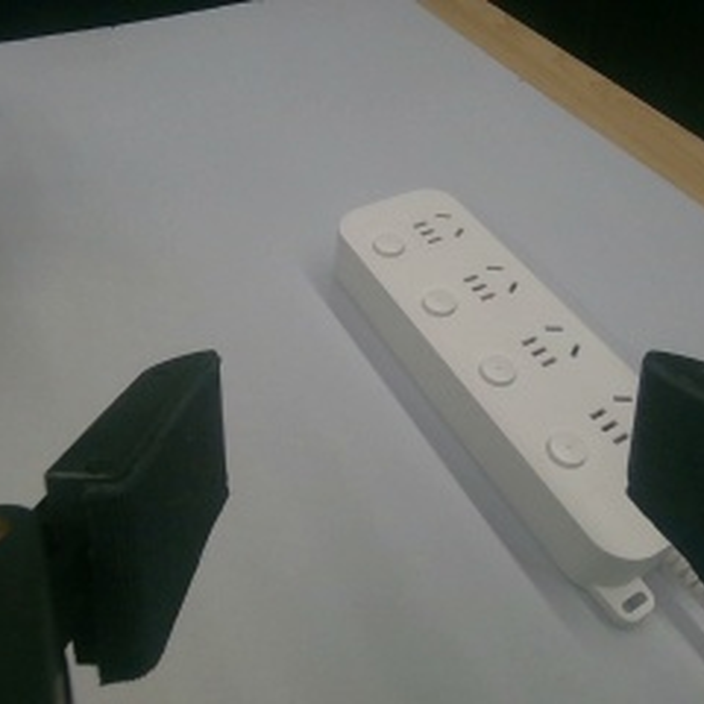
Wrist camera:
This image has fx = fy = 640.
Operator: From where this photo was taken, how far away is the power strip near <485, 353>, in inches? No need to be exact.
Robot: That's 10 in.
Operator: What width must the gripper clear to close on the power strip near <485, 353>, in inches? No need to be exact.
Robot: 3 in or so.
